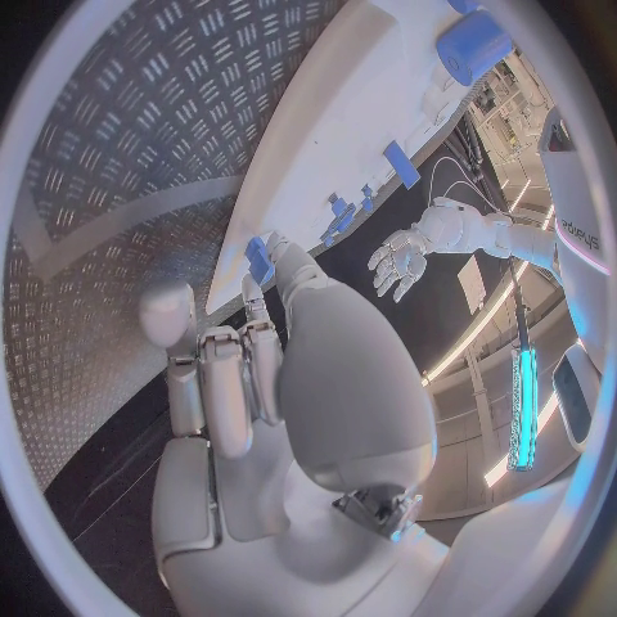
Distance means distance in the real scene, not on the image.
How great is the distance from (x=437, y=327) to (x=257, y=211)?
134.9cm

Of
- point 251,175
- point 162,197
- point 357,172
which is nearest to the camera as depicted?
point 162,197

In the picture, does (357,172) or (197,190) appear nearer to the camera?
(197,190)

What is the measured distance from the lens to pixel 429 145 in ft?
1.128

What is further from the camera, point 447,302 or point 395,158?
point 447,302

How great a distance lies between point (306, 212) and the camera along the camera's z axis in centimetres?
13.1

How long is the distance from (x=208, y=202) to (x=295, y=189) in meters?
0.047

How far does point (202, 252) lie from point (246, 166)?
0.172 feet

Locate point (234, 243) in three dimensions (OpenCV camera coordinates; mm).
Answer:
(-46, -36, 109)

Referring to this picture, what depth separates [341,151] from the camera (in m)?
0.084

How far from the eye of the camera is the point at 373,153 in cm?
11.4

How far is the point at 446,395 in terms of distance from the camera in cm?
220.0

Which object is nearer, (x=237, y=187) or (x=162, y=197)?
(x=162, y=197)

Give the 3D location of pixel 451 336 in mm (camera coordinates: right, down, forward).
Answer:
(1100, 160, 996)

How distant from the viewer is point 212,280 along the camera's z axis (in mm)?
135

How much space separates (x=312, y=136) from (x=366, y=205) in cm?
31.8

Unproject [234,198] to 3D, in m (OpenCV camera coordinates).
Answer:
(-0.038, -0.050, 0.086)

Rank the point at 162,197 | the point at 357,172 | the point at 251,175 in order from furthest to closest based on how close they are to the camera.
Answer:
the point at 357,172, the point at 251,175, the point at 162,197

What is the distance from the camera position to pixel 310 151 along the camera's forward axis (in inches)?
2.68

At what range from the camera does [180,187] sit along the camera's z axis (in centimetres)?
5.4

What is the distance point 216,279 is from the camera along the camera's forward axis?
5.31 inches

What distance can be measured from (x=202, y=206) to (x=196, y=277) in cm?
5.4
